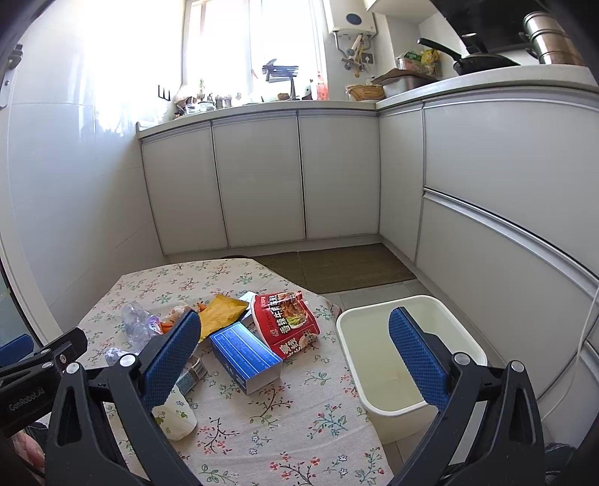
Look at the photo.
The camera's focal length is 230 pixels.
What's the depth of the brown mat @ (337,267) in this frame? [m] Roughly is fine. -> About 1.06 m.
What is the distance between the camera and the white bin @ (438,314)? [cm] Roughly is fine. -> Its depth is about 37 cm.
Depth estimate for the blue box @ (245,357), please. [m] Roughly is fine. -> Close to 0.28 m.
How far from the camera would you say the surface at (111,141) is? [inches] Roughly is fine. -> 26 in from the camera.
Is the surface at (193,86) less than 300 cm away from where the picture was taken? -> yes
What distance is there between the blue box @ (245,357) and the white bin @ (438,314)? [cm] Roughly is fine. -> roughly 35 cm
